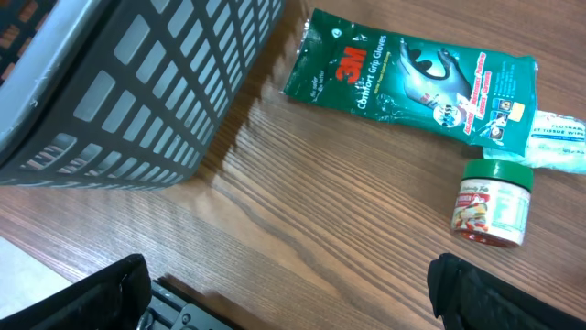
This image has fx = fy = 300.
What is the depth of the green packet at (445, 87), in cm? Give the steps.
Physical span ≈ 29.5 cm
Opposite edges: (299, 55), (536, 108)
Apparent span = sqrt((536 - 299)^2 + (108 - 55)^2) = 243 px
Depth = focal length * physical span / apparent span = 300 * 29.5 / 243 = 36.4 cm
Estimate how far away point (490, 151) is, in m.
0.349
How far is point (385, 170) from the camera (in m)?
0.379
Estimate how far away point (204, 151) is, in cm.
35.5
